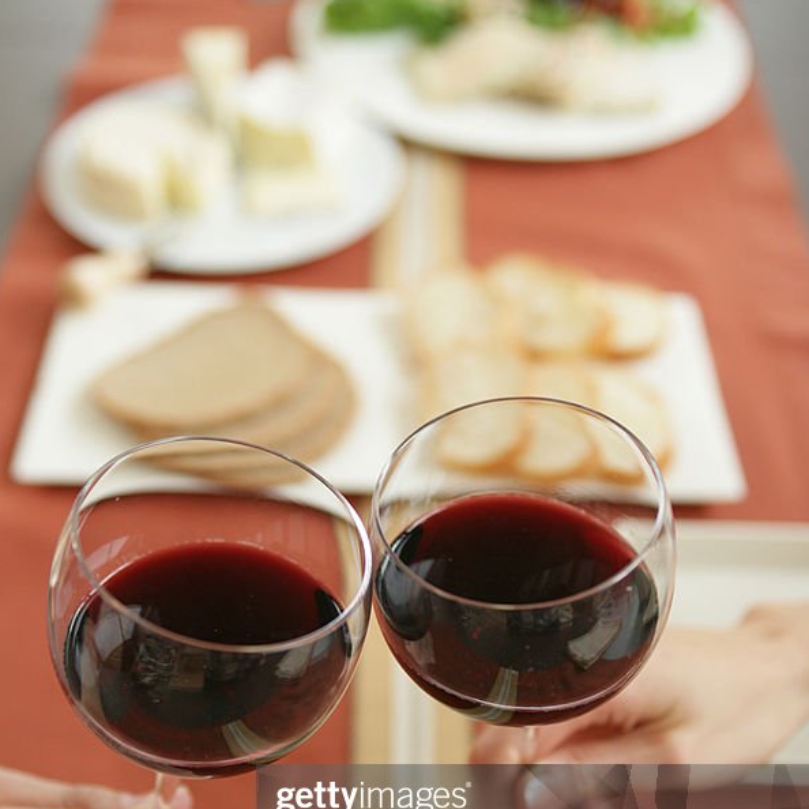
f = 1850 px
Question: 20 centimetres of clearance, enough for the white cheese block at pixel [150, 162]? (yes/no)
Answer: yes

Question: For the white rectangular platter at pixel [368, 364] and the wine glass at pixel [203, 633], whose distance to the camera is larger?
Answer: The white rectangular platter sits farther back.

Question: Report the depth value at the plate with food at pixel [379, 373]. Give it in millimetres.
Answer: Maybe 902 millimetres.

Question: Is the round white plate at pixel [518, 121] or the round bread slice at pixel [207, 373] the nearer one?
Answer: I'd say the round bread slice.

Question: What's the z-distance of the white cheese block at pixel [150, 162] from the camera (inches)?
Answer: The white cheese block at pixel [150, 162] sits about 38.3 inches away.

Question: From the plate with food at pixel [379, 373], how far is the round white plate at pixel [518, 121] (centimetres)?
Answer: About 24.4 centimetres apart.

